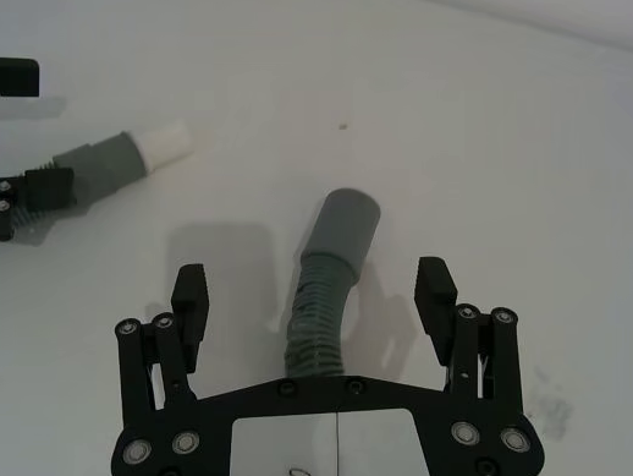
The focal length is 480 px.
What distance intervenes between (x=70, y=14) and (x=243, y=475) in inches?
12.71

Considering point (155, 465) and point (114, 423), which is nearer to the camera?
point (155, 465)

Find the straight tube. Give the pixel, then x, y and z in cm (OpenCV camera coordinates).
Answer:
[103,165], at (-10.5, -3.5, 22.9)

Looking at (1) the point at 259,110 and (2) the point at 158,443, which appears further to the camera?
(1) the point at 259,110

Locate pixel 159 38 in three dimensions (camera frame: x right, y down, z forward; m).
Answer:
(-0.101, -0.128, 0.300)

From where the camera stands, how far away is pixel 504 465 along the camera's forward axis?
101mm

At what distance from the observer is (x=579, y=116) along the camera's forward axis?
0.956 feet

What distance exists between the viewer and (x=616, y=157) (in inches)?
10.88

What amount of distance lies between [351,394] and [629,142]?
0.258 meters

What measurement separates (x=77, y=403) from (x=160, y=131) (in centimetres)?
13.9

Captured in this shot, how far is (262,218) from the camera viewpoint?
0.236m

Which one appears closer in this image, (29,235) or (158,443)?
(158,443)

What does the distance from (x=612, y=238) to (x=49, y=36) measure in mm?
347

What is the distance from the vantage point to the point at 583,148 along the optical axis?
278mm

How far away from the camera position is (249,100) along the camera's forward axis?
27.7 centimetres

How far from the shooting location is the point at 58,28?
0.976ft

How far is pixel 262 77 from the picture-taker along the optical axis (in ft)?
0.944

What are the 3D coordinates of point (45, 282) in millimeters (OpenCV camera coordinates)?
(-121, 20, 209)

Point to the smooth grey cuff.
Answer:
(343,222)
